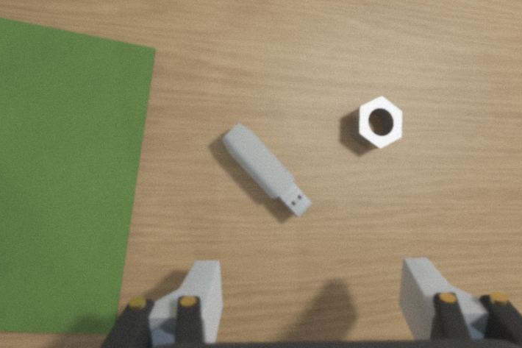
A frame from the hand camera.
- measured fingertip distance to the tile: 10.1 centimeters
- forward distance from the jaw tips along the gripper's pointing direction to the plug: 2.1 centimeters
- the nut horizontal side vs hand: right
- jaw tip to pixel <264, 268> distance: 2.4 centimeters
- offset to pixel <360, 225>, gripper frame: right by 2.4 centimeters, up by 0.7 centimeters, forward by 3.2 centimeters
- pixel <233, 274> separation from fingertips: 3.2 centimeters
